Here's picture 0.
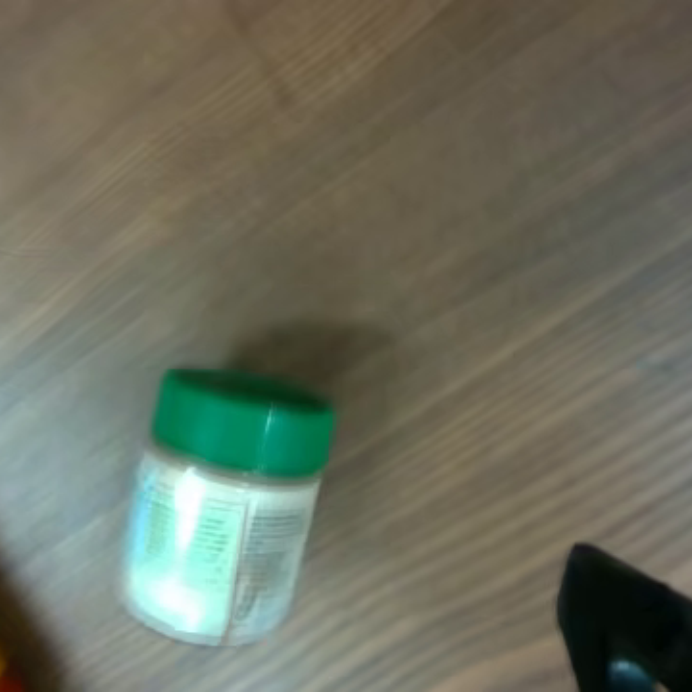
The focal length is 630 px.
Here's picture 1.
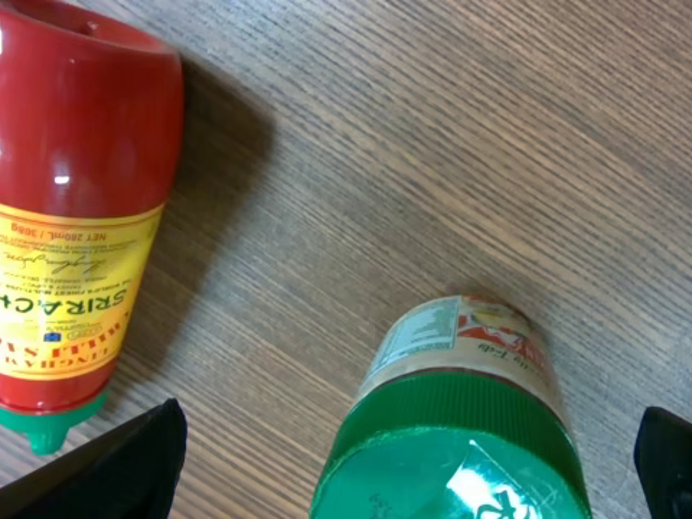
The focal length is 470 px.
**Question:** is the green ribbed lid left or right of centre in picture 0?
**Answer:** Left

